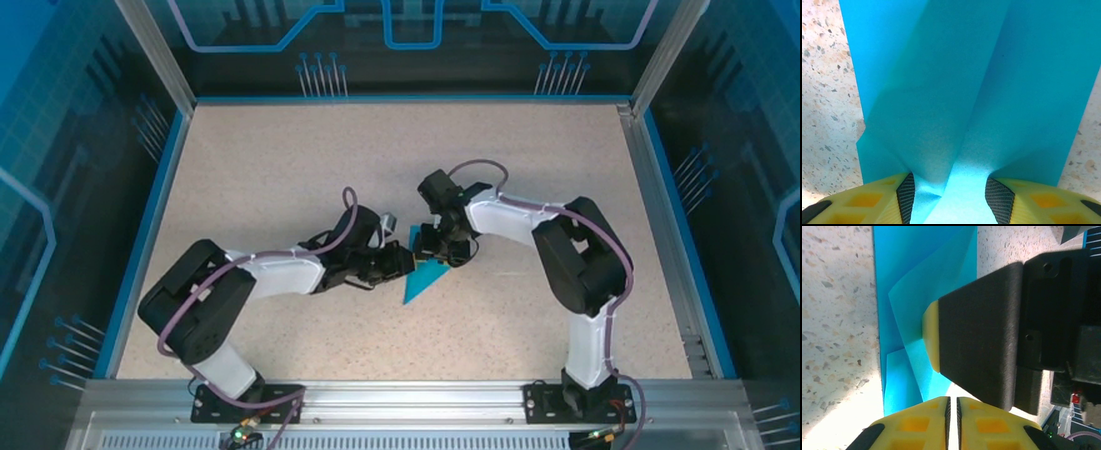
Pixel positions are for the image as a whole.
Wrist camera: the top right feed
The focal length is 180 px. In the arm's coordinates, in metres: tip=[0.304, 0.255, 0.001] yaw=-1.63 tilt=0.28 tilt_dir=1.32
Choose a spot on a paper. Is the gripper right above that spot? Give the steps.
Paper: pixel (965, 84)
Spot straight below the gripper: (955, 180)
Gap right in the image ≈ 0.005 m
Gap up in the image ≈ 0.050 m
Image right, in the arm's axes = (cos(yaw), sin(yaw)) = (cos(-1.63), sin(-1.63)) = (-0.059, -0.998)
Image up, in the arm's axes = (-sin(yaw), cos(yaw)) = (0.998, -0.059)
Move = gap right × image right + gap up × image up = 0.005 × (-0.059, -0.998) + 0.050 × (0.998, -0.059) = (0.050, -0.008) m
Target = tip + move = (0.304, 0.255) + (0.050, -0.008) = (0.354, 0.247) m
Distance to move = √(0.050² + (-0.008)²) = 0.051 m
Lined up (within 0.02 m)? 0.051 ≥ 0.02, so no
